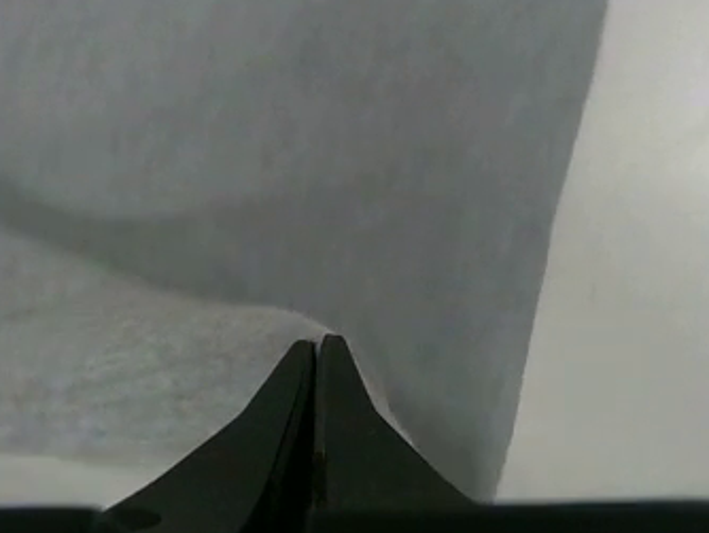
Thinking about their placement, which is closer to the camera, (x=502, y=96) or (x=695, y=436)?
(x=695, y=436)

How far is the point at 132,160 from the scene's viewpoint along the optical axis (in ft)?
1.176

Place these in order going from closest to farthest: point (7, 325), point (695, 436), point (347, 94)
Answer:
1. point (695, 436)
2. point (347, 94)
3. point (7, 325)

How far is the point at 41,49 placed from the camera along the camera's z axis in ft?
1.246

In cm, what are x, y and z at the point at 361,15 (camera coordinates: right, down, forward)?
(0.3, -9.6, 31.9)

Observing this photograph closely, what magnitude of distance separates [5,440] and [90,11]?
0.650ft

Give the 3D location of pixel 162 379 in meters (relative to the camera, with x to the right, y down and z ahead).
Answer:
(-0.080, 0.047, 0.348)

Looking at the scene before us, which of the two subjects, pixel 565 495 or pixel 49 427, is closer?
pixel 565 495

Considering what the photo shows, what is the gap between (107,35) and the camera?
0.365 metres

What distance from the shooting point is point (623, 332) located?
28.0 cm

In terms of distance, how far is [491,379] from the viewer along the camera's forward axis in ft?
0.973

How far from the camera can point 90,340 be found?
1.192 feet

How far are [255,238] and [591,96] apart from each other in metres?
0.138

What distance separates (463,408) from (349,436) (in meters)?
0.207

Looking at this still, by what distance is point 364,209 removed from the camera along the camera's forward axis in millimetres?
317

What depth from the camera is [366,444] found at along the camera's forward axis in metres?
0.096

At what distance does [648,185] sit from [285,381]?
19.3 cm

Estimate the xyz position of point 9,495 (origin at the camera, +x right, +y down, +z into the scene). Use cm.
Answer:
(-15.7, 10.4, 37.9)

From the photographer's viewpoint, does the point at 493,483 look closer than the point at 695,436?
No

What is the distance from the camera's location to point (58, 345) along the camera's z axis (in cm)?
37.0

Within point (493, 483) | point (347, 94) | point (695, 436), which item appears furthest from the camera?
point (347, 94)

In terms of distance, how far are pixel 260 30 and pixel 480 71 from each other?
9.4cm

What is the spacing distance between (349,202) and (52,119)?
153 mm
